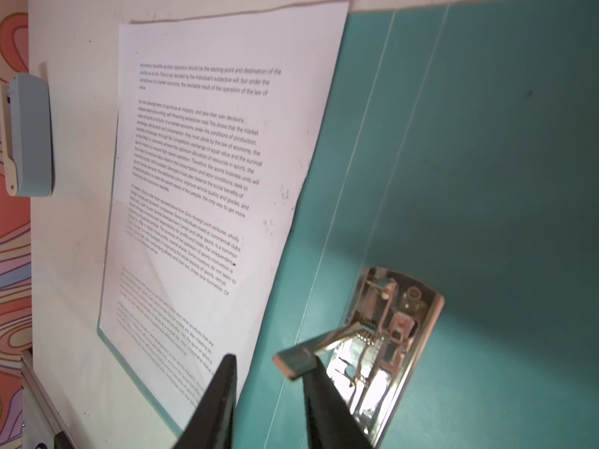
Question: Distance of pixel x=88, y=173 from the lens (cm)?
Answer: 26.2

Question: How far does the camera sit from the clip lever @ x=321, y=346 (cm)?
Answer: 10.0

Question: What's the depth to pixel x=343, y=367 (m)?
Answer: 0.139

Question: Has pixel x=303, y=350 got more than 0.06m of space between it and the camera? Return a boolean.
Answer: True

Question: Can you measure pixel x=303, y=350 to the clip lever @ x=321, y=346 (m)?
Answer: 0.012

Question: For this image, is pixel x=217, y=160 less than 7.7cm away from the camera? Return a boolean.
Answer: False

